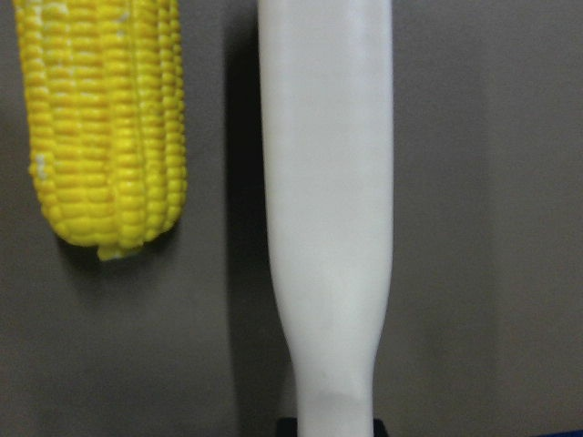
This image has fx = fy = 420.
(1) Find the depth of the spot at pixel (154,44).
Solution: Roughly 13.7 cm from the viewpoint.
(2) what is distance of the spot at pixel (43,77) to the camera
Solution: 12.9 cm from the camera.
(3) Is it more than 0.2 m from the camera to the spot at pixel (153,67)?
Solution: no
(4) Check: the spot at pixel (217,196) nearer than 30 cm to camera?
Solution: yes
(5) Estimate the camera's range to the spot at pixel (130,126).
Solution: The spot at pixel (130,126) sits about 13.6 cm away.
